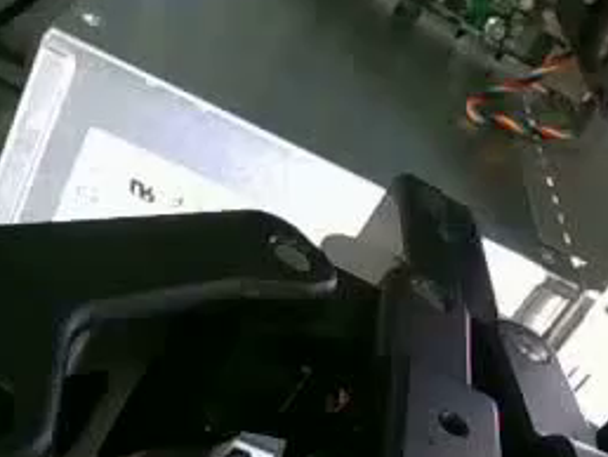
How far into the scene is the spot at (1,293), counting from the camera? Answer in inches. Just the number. 3.4
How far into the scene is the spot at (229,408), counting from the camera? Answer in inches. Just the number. 4.3
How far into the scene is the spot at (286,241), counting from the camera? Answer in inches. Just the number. 4.5
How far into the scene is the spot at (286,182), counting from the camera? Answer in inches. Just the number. 8.8
